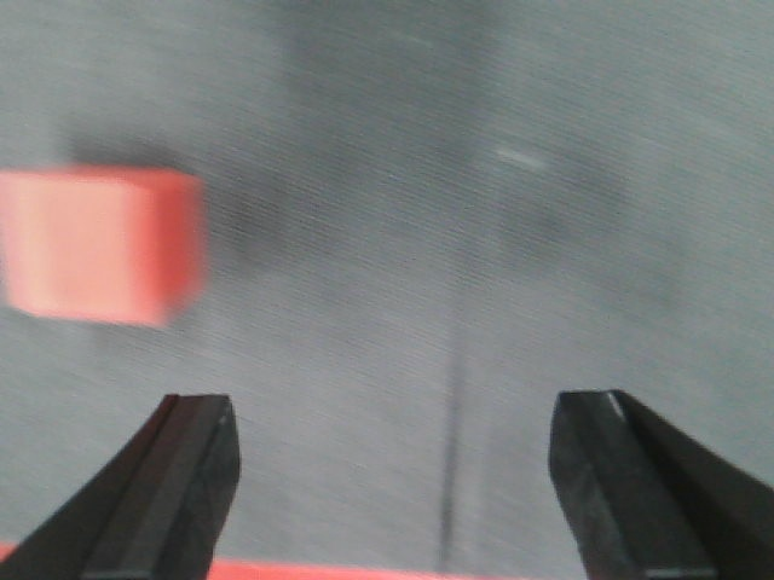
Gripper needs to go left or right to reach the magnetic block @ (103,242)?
Left.
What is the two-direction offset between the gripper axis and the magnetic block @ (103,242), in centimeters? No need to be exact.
7 cm to the left / 2 cm up.
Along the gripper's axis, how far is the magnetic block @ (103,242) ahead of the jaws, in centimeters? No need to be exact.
5 cm.
